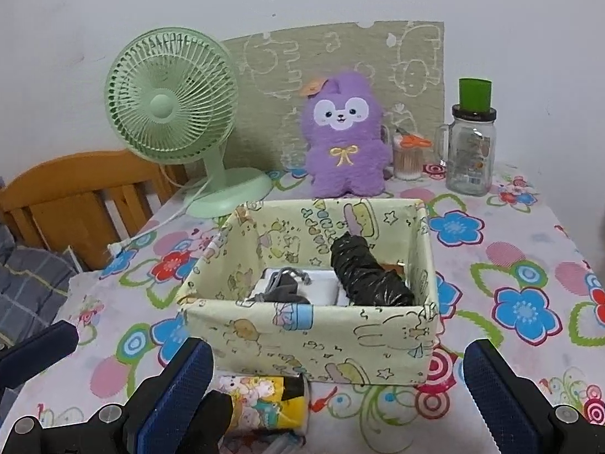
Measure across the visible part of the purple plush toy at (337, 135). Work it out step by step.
True size ≈ 12.4 cm
Edges: (305, 138), (379, 132)
Apparent size = √((379 − 305)² + (138 − 132)²) = 74 px
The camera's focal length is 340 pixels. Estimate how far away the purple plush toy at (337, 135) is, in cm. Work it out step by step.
Depth = focal length × true size ÷ apparent size = 340 × 12.4 ÷ 74 = 57.0 cm
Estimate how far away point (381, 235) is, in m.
0.352
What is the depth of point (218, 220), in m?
0.545
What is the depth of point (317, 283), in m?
0.350
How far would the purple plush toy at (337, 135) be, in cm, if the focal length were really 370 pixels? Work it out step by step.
Depth = focal length × true size ÷ apparent size = 370 × 12.4 ÷ 74 = 62.0 cm
